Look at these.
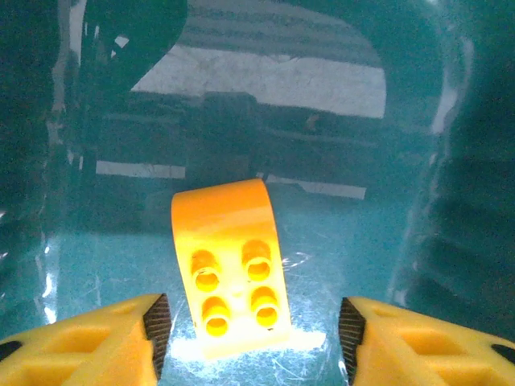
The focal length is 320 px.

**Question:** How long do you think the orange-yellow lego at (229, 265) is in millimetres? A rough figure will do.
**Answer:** 56

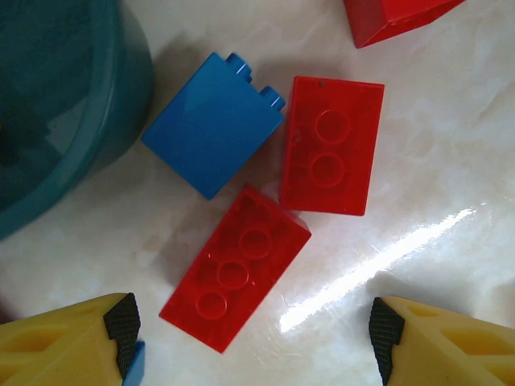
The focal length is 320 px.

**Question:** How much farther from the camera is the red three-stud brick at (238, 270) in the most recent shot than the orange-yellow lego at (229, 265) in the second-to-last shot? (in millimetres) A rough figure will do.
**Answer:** 29

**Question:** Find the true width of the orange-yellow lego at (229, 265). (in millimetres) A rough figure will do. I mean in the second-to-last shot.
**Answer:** 31

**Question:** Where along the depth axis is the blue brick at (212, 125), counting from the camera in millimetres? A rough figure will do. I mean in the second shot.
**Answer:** 105

